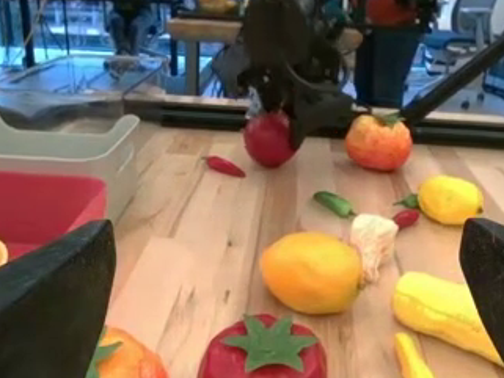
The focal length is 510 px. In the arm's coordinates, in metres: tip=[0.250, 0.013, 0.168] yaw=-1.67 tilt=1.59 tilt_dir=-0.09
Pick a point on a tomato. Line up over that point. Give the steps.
Tomato: at (262, 369)
Where the gripper would land: below the picture
Gap right in the picture ≈ 0.005 m
Gap up in the picture ≈ 0.095 m
Picture right, in the arm's axes = (cos(yaw), sin(yaw)) = (cos(-1.67), sin(-1.67)) = (-0.099, -0.995)
Picture up, in the arm's axes = (-sin(yaw), cos(yaw)) = (0.995, -0.099)
Move = gap right × picture right + gap up × picture up = 0.005 × (-0.099, -0.995) + 0.095 × (0.995, -0.099) = (0.094, -0.014) m
Target = tip + move = (0.250, 0.013) + (0.094, -0.014) = (0.344, -0.001) m
Distance to move = √(0.094² + (-0.014)²) = 0.095 m
Already lined up (within 0.02 m)? 0.095 ≥ 0.02, so no
